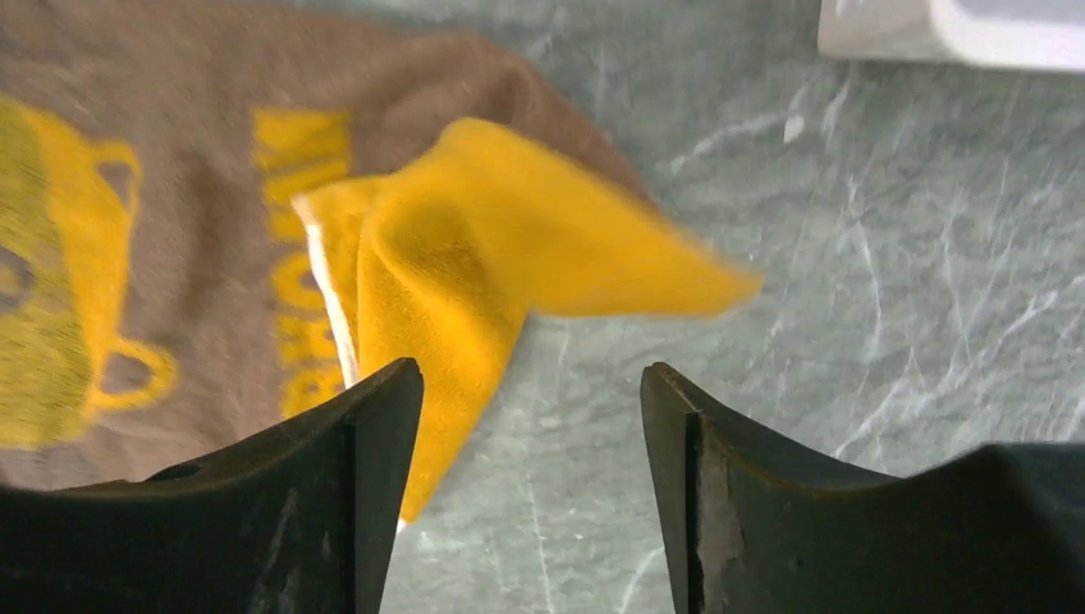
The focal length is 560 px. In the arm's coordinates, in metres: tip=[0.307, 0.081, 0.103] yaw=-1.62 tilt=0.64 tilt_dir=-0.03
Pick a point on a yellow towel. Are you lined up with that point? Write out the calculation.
Yellow towel: at (484, 237)
Where the gripper would land, going straight down: (542, 300)
Offset right in the image ≈ -0.021 m
Offset up in the image ≈ 0.029 m
Image right, in the arm's axes = (cos(yaw), sin(yaw)) = (cos(-1.62), sin(-1.62)) = (-0.049, -0.999)
Image up, in the arm's axes = (-sin(yaw), cos(yaw)) = (0.999, -0.049)
Move = offset right · image right + offset up · image up = -0.021 · (-0.049, -0.999) + 0.029 · (0.999, -0.049) = (0.030, 0.020) m
Goal = tip + move = (0.307, 0.081) + (0.030, 0.020) = (0.337, 0.101) m
Length of the move = √(0.030² + 0.020²) = 0.036 m
Lined up (within 0.02 m)? 0.036 ≥ 0.02, so no
